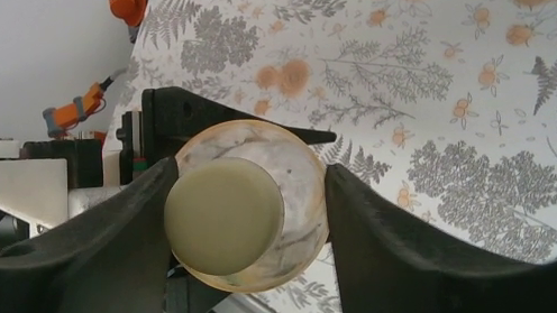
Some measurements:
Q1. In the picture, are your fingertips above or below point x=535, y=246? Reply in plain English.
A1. In the picture, the fingertips are above point x=535, y=246.

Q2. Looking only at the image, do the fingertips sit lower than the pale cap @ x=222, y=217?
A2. No.

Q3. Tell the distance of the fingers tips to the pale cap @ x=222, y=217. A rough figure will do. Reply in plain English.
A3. Measured from the fingertips, the pale cap @ x=222, y=217 is 4 cm away.

